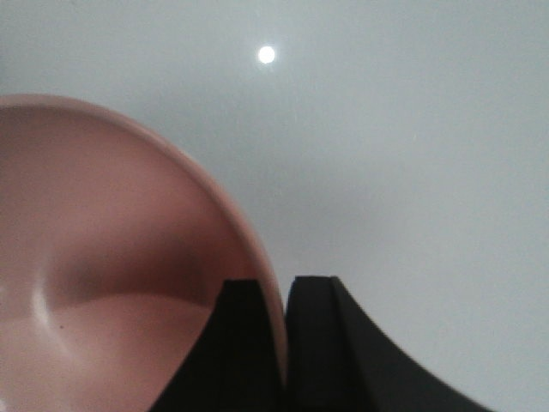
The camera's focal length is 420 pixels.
Let me know how far beyond the surface at (457,336) the surface at (50,31) sits along the viewing direction.
A. 3.0 inches B. 1.9 inches C. 4.6 inches D. 7.0 inches
A
Distance of the surface at (520,326) from the lens?
A. 72.1 inches B. 10.4 inches C. 37.8 inches D. 19.8 inches
B
Is the surface at (539,230) less than 30 inches out from the lens?
A. Yes B. No
A
How far does the camera sit from the surface at (148,160)?
A. 5.4 inches B. 9.1 inches
A
What's the z-distance of the surface at (539,41) from the camera?
A. 45.4 inches B. 23.3 inches C. 12.0 inches
C
